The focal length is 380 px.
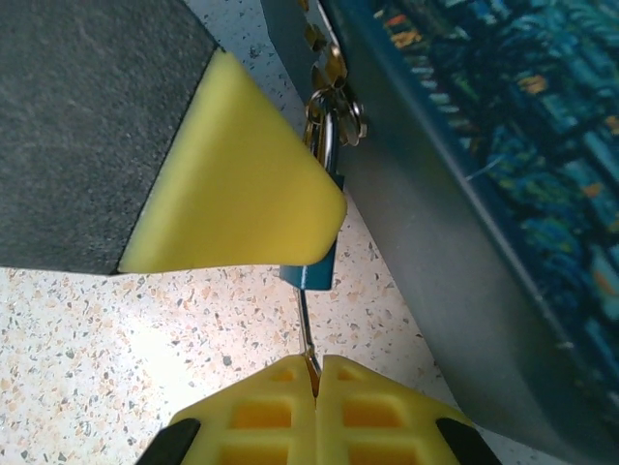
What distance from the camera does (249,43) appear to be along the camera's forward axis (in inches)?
7.05

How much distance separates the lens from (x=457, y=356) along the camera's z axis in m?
0.094

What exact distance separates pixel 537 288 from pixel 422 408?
31 mm

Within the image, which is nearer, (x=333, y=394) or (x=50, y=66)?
(x=50, y=66)

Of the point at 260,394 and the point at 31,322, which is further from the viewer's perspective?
the point at 31,322

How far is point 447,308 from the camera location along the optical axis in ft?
0.281

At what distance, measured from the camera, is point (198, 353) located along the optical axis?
0.142 meters

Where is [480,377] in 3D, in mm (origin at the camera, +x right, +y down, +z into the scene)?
(38, 31, 84)

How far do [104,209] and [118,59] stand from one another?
0.019 metres

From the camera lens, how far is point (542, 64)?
0.057 m

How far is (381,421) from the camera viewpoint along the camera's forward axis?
0.239ft

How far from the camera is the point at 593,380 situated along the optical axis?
0.046 m

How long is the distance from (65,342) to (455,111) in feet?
0.564

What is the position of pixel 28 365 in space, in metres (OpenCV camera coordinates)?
(-0.119, 0.054, 0.158)

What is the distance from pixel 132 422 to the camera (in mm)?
140

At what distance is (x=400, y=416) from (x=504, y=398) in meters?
0.024

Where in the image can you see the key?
(305, 322)

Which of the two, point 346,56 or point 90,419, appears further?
point 90,419
